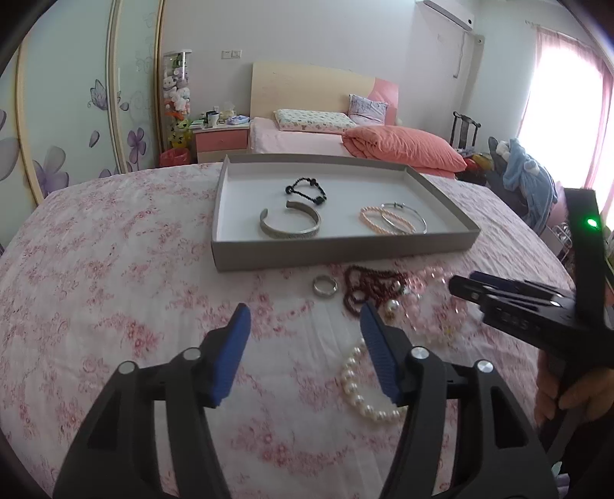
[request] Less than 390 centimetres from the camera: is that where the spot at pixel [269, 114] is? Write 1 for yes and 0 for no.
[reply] 1
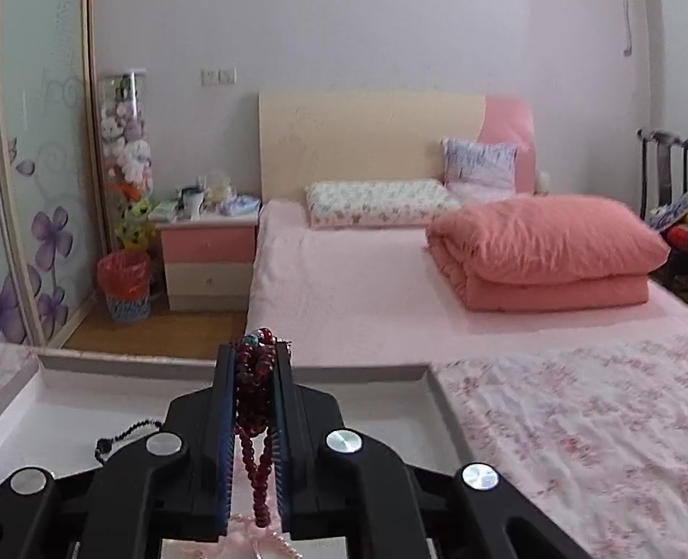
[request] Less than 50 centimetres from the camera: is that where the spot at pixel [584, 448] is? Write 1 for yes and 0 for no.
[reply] 1
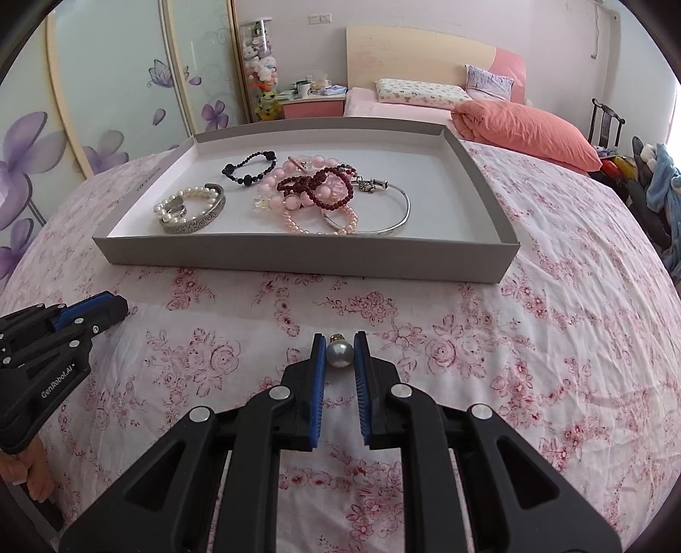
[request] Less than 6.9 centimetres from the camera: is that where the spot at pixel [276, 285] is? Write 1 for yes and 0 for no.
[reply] 0
